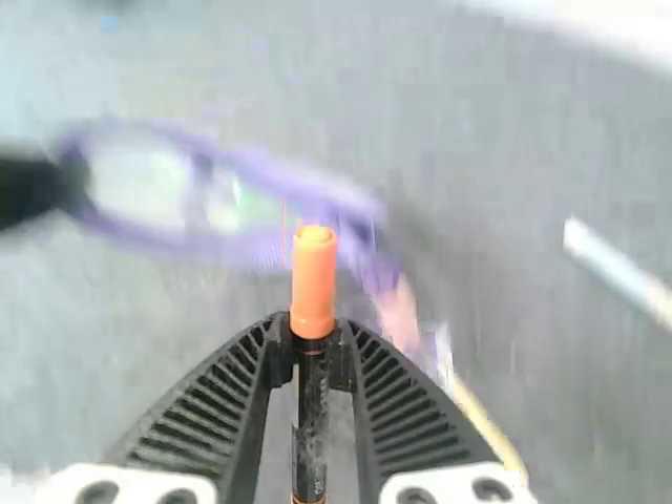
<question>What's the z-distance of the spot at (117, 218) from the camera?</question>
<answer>38.3 cm.</answer>
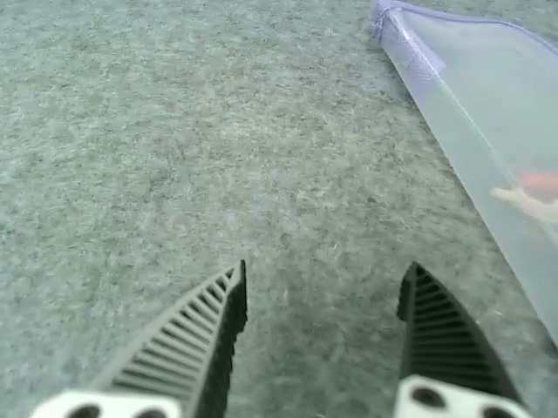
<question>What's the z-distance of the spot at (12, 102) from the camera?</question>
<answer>24.3 cm.</answer>
